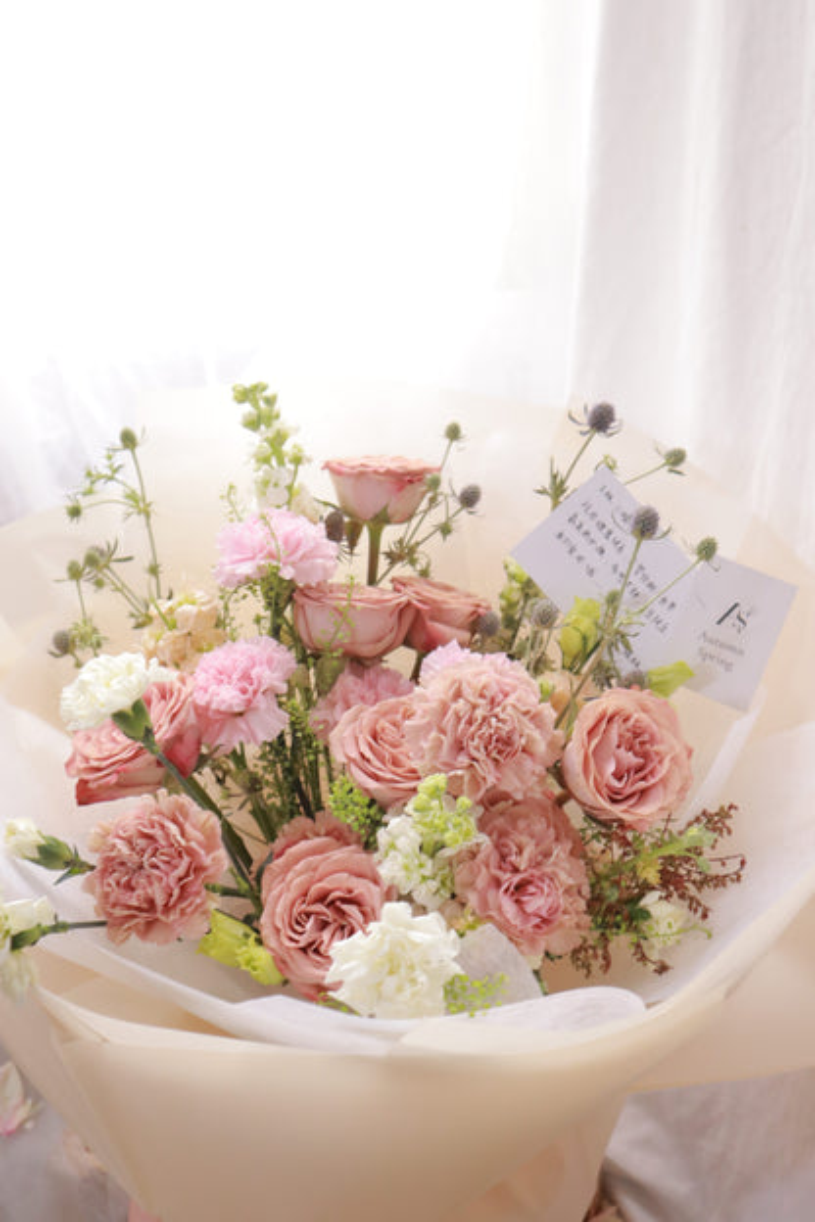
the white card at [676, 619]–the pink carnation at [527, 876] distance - 161mm
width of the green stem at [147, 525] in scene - 3mm
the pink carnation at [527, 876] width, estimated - 72mm
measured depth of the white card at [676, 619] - 780mm
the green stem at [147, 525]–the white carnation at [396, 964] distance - 322mm
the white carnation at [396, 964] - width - 55mm
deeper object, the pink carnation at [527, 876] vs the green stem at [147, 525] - the green stem
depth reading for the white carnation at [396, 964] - 625mm
